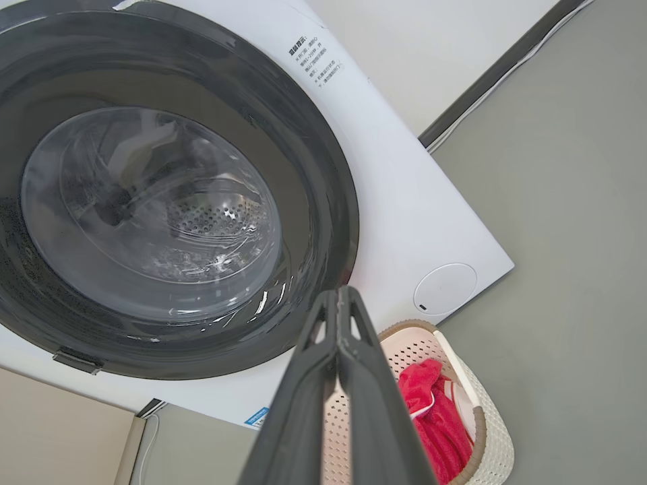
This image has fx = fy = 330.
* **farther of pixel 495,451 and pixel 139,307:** pixel 139,307
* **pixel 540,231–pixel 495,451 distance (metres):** 0.36
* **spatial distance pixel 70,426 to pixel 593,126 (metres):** 1.63
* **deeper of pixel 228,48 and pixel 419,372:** pixel 419,372
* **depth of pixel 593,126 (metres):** 0.56
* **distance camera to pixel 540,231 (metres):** 0.53
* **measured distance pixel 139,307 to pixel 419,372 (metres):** 0.41
